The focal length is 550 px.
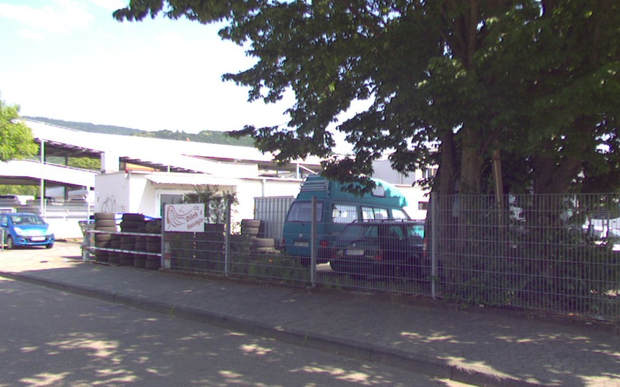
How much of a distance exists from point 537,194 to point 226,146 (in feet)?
170

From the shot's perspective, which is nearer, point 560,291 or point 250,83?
point 560,291

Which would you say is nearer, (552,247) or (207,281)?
(552,247)

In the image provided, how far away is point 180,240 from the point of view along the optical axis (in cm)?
1301

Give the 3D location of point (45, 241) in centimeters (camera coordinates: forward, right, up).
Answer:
(2323, -1068, -192)

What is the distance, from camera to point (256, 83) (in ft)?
33.6

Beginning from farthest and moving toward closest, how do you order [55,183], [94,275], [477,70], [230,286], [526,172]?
[55,183], [94,275], [230,286], [526,172], [477,70]

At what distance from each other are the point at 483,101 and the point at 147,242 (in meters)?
9.91

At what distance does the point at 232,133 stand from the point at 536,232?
563cm

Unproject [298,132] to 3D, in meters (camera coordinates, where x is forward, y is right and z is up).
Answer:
(10.04, -0.19, 1.07)

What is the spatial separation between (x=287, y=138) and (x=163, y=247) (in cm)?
458

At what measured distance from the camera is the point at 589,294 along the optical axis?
7.79 metres

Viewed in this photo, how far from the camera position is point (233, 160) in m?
59.1

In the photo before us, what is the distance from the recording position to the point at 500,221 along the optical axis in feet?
24.5

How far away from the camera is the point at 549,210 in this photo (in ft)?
26.3

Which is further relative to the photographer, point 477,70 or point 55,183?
point 55,183

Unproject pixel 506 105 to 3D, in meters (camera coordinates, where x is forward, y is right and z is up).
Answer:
(6.32, 2.31, 1.01)

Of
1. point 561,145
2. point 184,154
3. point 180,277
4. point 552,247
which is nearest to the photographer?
point 561,145

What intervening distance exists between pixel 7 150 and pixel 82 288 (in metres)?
29.5

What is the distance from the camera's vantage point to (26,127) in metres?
37.1

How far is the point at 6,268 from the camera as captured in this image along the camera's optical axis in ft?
50.0

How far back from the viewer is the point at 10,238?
894 inches

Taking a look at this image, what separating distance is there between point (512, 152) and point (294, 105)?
4698 mm
